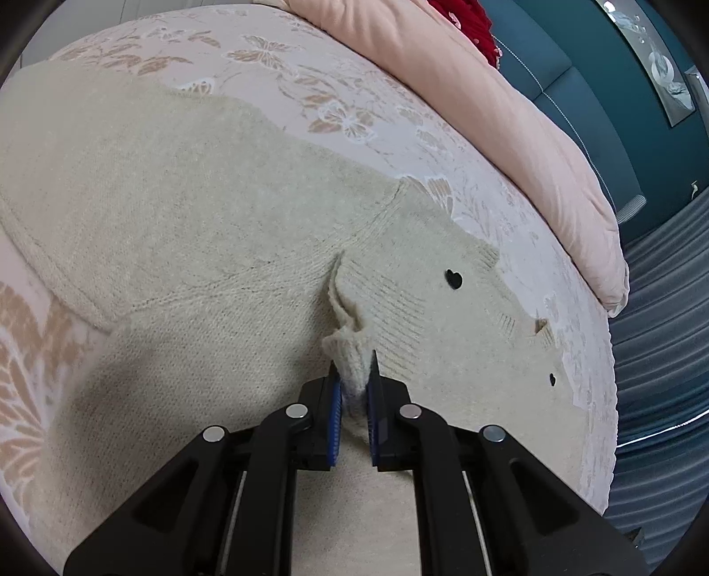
**Question:** Identify whichever of the pink quilt seen at (509,115) and the surface at (390,349) lies farther from the camera.
**Answer:** The pink quilt seen at (509,115) is farther.

**Question:** I'd like the distance from the camera to the surface at (353,367). No need to be exact.
**Answer:** The surface at (353,367) sits about 10 cm away.

**Question:** Find the distance between the surface at (242,176) and the camera. No need to be exact.
**Answer:** Maybe 16 cm.

**Question:** So how far away from us is the surface at (410,251) in this picture? No need to be exact.
**Answer:** Maybe 21 cm.

**Question:** What's the z-distance of the surface at (348,145) from the camera? No need to be exact.
**Answer:** Somewhere near 23 cm.

**Question:** What's the 3D distance the pink quilt seen at (509,115) to the surface at (390,349)? No need to be exact.
**Answer:** It comes to 58 cm.

**Question:** how much behind the surface at (383,421) is the surface at (488,79)
No need to be exact.
**Answer:** The gap is 33 cm.

